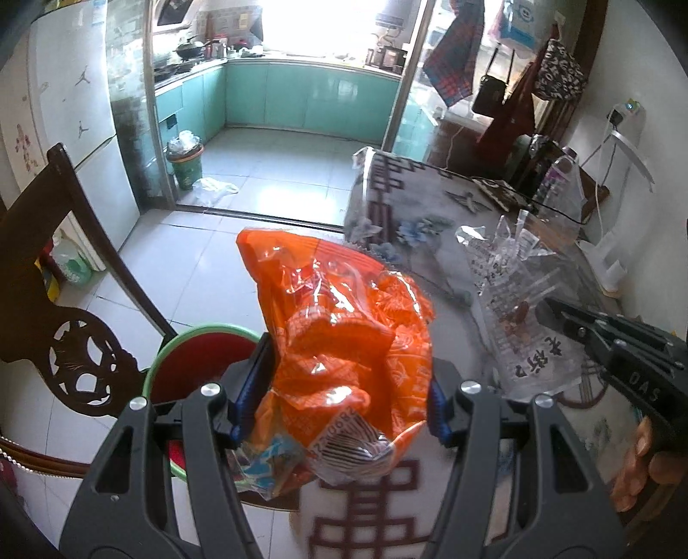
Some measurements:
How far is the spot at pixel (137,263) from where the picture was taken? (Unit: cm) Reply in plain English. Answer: I'd say 113.9 cm.
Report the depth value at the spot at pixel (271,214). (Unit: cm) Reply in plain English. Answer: I'd say 153.6 cm.
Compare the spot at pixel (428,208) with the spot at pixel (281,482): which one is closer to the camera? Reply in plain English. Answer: The closer one is the spot at pixel (281,482).
